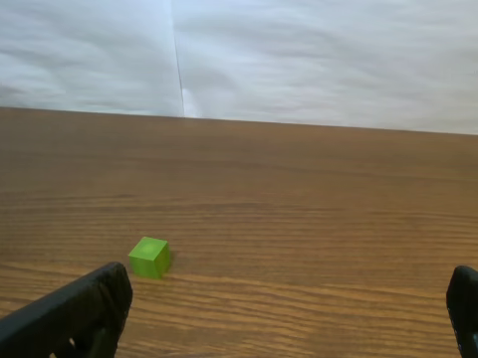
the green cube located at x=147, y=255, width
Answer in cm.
4
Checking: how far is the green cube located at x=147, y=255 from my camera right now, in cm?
30
